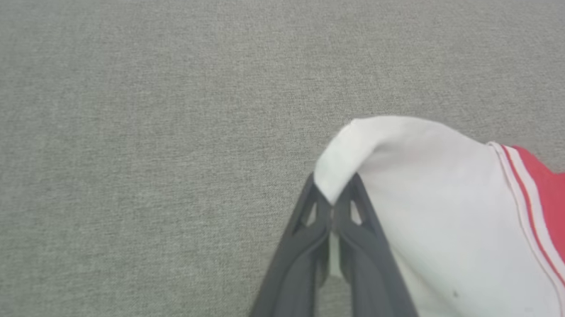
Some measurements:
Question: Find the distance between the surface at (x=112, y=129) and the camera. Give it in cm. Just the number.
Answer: 22.2

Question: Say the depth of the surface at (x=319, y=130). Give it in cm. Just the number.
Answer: 21.6

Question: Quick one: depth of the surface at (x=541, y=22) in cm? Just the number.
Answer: 28.0

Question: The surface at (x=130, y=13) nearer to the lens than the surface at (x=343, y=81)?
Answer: Nope

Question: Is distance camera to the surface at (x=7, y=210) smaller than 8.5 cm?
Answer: Nope

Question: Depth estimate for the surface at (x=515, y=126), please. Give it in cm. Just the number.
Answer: 21.3

